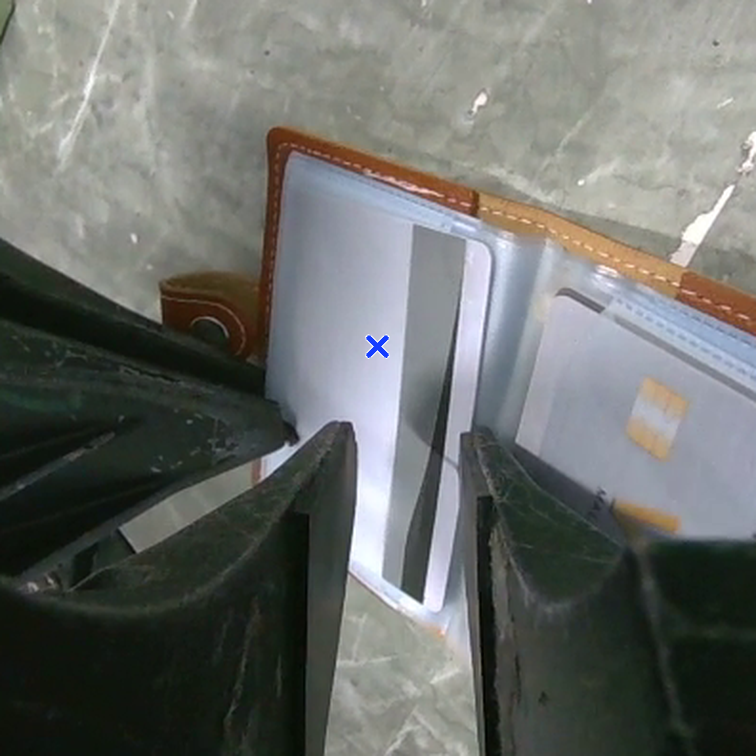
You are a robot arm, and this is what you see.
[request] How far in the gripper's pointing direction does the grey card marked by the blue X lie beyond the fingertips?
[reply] approx. 20 mm
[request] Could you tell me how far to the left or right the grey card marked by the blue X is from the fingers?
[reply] 9 mm to the left
